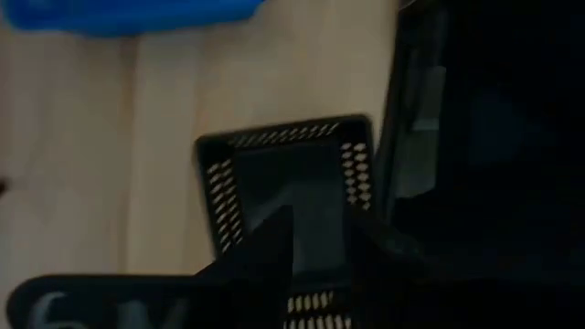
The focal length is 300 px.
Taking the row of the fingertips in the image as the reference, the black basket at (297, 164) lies above it.
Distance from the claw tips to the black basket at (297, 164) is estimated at 0.140m.
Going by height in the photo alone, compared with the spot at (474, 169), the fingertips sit lower.
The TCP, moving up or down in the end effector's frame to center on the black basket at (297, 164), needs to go 0.026m down.
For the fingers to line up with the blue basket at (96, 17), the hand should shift 0.127m to the left.
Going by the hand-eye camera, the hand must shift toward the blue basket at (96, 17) up.
